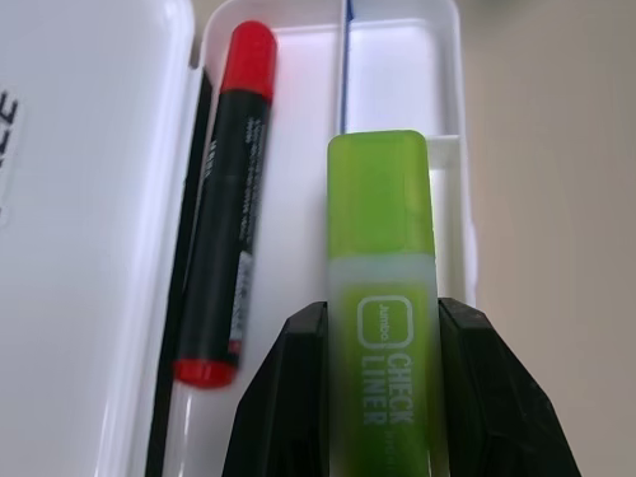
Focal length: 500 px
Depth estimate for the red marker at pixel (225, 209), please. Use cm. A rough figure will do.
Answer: Roughly 15 centimetres.
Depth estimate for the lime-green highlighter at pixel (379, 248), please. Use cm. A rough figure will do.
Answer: Roughly 11 centimetres.
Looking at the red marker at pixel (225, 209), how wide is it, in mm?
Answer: Roughly 17 millimetres.
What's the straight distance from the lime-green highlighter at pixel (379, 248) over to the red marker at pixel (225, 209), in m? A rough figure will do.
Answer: Roughly 0.06 metres.
